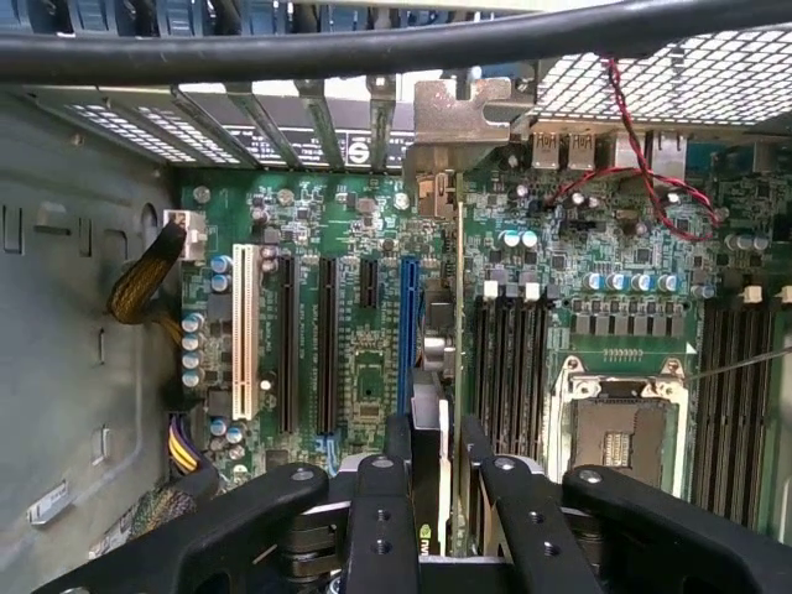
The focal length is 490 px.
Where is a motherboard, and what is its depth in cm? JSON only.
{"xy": [319, 277], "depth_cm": 24.1}
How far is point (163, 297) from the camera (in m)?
0.235
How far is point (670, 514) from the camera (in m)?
0.089
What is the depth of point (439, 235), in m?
0.251
